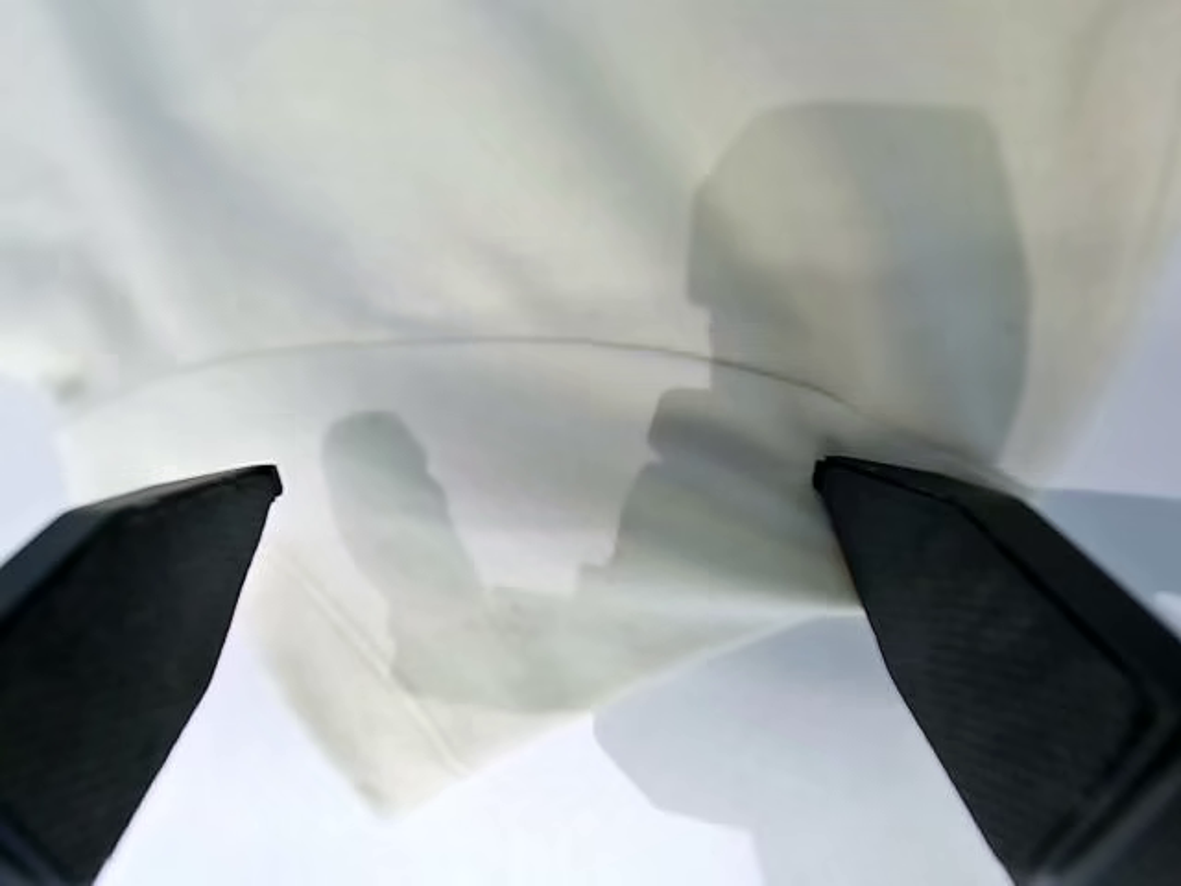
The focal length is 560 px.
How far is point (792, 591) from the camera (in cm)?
9.3
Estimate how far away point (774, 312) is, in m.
0.089
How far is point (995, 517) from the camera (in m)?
0.062
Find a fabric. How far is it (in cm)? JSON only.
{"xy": [543, 281], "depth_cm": 10.5}
